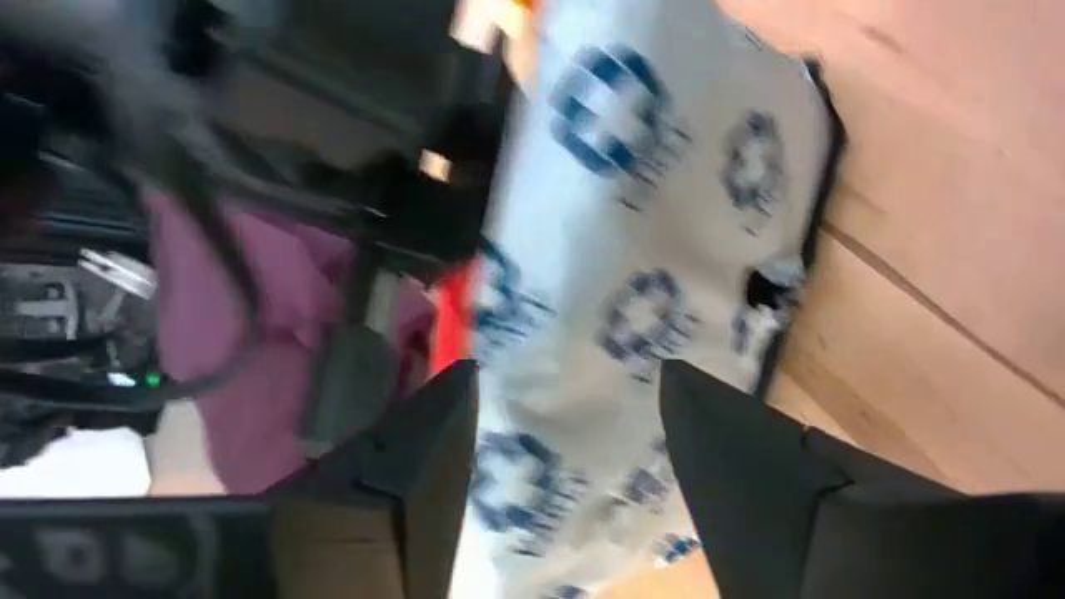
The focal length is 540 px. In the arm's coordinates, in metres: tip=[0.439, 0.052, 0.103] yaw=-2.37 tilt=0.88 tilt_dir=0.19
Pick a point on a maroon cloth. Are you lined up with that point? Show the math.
Maroon cloth: pixel (297, 257)
Going straight down, the gripper lands at: (775, 372)
Error right in the picture ~ -0.230 m
Error up in the picture ~ 0.056 m
Picture right, in the arm's axes = (cos(yaw), sin(yaw)) = (cos(-2.37), sin(-2.37)) = (-0.717, -0.697)
Picture up, in the arm's axes = (-sin(yaw), cos(yaw)) = (0.697, -0.717)
Move = error right * picture right + error up * picture up = -0.230 * (-0.717, -0.697) + 0.056 * (0.697, -0.717) = (0.204, 0.120) m
New position = tip + move = (0.439, 0.052) + (0.204, 0.120) = (0.643, 0.172) m
Distance to move = sqrt(0.204**2 + 0.120**2) = 0.237 m
Lined up (within 0.02 m)? 0.237 >= 0.02, so no
